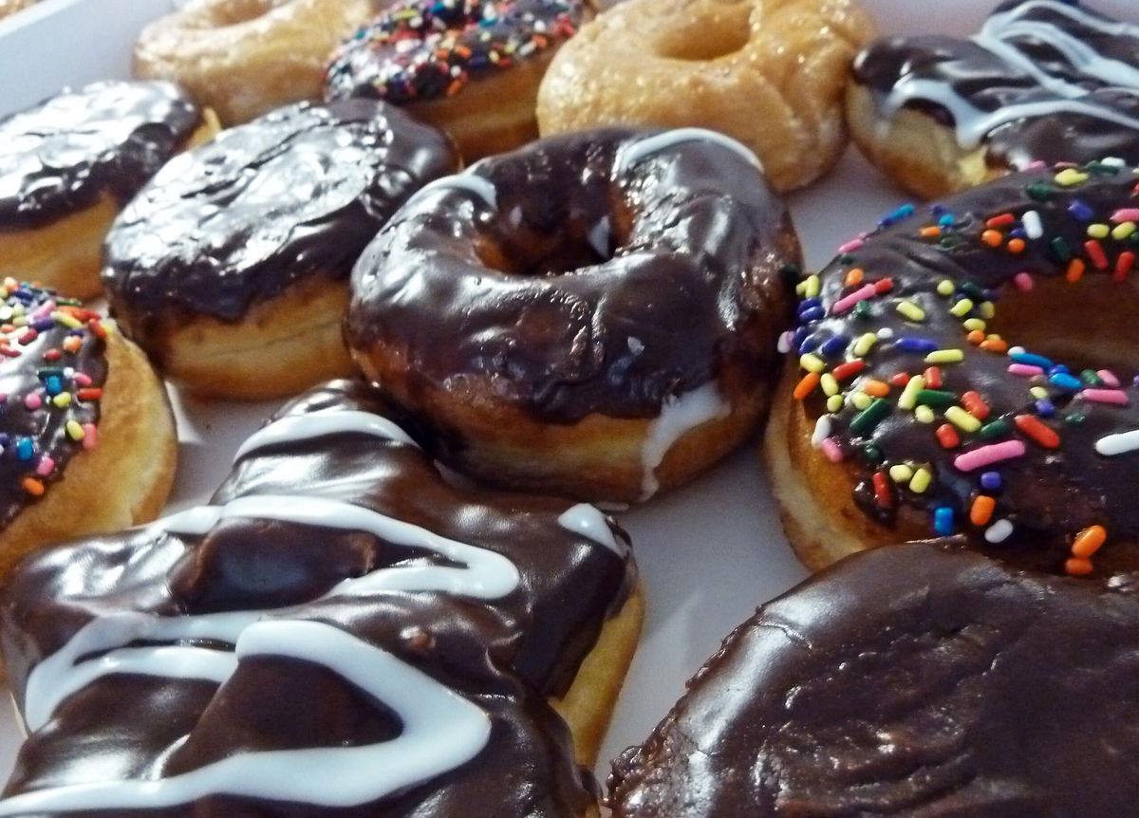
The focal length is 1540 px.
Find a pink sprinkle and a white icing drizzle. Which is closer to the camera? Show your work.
Pink sprinkle: pixel (989, 455), depth ≈ 27.2 cm
White icing drizzle: pixel (676, 139), depth ≈ 35.0 cm
Comparison: 27.2 < 35.0
Closer to the camera: pink sprinkle
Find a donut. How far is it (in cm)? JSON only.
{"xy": [581, 310], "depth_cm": 30.7}
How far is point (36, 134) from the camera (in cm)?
43.6
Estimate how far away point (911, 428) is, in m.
0.28
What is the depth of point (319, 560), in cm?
28.6
